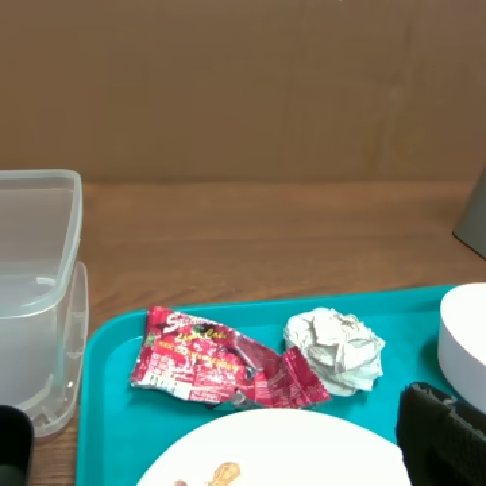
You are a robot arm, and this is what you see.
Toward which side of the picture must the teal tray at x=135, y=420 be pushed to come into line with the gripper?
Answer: right
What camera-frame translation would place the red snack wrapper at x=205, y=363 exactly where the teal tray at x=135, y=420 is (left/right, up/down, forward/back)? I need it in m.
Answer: 0.046 to the left, then 0.031 down, then 0.021 back
